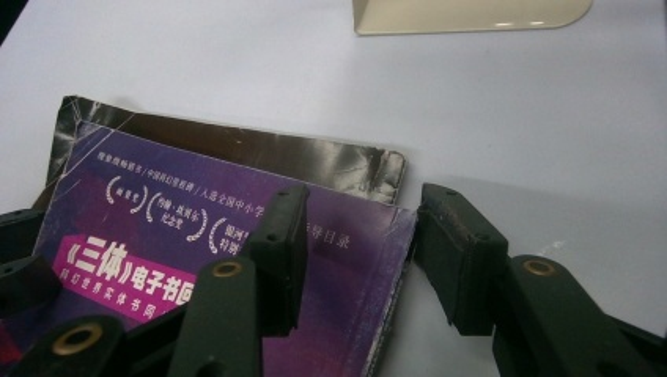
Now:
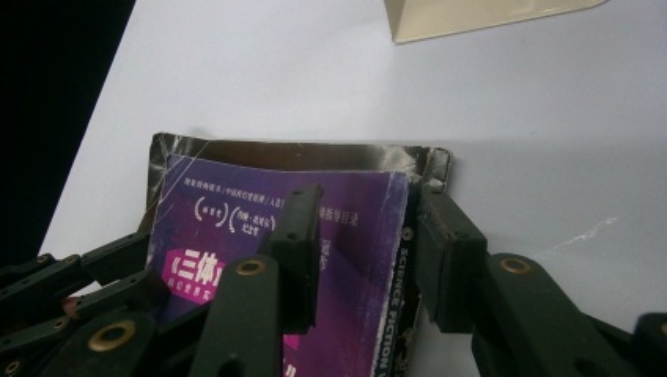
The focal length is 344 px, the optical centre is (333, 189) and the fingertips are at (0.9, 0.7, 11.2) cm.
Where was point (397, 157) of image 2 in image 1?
[350, 157]
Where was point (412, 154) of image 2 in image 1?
[366, 155]
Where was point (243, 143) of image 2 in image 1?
[175, 121]
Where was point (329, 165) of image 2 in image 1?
[271, 158]
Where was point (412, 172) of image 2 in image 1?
[365, 175]
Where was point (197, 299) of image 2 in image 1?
[96, 296]
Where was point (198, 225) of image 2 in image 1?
[109, 209]
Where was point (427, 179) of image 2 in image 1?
[377, 184]
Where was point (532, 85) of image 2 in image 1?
[493, 97]
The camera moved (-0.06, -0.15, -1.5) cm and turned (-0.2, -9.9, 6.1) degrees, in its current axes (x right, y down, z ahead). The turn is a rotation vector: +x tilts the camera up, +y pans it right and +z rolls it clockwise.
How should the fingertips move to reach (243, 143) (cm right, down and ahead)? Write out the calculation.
Same point in image 1: (175, 121)
Lens distortion: small
Without the rotation = (175, 121) rotated by (0.2, 9.9, -6.1) degrees = (236, 137)
Shift in x = 236 - 243 = -7 px, too small to triangulate
Depth by eye ≈ 19.7 cm
Right of the camera = (x - centre x) × depth / focal length = (243 - 333) × 19.7 / 344 = -5.2 cm
Down from the camera = (y - centre y) × depth / focal length = (143 - 189) × 19.7 / 344 = -2.6 cm
From the fingertips = (right, down, depth) - fingertips = (-5.2, -2.6, 19.7) - (0.9, 0.7, 11.2) = (-6.1, -3.3, 8.5) cm
Between the fingers? no
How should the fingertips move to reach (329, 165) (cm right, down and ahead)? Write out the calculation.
Same point in image 1: (271, 158)
Lens distortion: small
Without the rotation = (271, 158) rotated by (0.2, 9.9, -6.1) degrees = (328, 161)
Shift in y = 161 - 165 = -4 px, too small to triangulate
Depth by eye ≈ 15.4 cm
Right of the camera = (x - centre x) × depth / focal length = (329 - 333) × 15.4 / 344 = -0.2 cm
Down from the camera = (y - centre y) × depth / focal length = (165 - 189) × 15.4 / 344 = -1.1 cm
From the fingertips = (right, down, depth) - fingertips = (-0.2, -1.1, 15.4) - (0.9, 0.7, 11.2) = (-1.1, -1.8, 4.2) cm
Between the fingers? no
